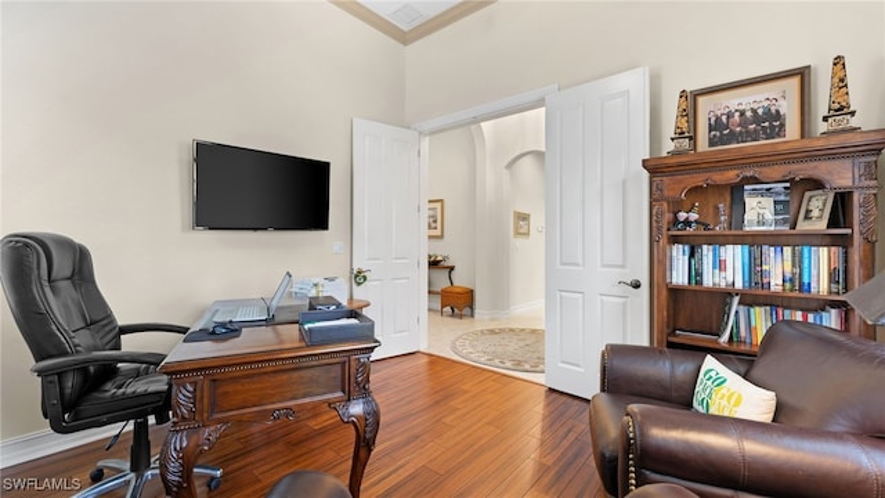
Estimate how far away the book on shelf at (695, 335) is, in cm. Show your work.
Edge pixels: (673, 332), (718, 337)
True size ≈ 29.1 cm
Apparent size = √((718 − 673)² + (337 − 332)²) = 45 px
Focal length ≈ 370 px
Distance = focal length × true size / apparent size = 370 × 29.1 / 45 = 239.3 cm
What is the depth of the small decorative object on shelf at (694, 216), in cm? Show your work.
Edge pixels: (672, 227), (713, 227)
True size ≈ 26.5 cm
Apparent size = 713 − 672 = 41 px
Distance = focal length × true size / apparent size = 370 × 26.5 / 41 = 239.1 cm
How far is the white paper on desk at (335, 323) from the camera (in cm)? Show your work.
Edge pixels: (303, 325), (358, 320)
True size ≈ 23.5 cm
Apparent size = √((358 − 303)² + (325 − 320)²) = 55 px
Distance = focal length × true size / apparent size = 370 × 23.5 / 55 = 158.1 cm
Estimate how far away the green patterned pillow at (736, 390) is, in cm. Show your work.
Edge pixels: (696, 381), (777, 400)
True size ≈ 32.3 cm
Apparent size = √((777 − 696)² + (400 − 381)²) = 83 px
Distance = focal length × true size / apparent size = 370 × 32.3 / 83 = 144.0 cm
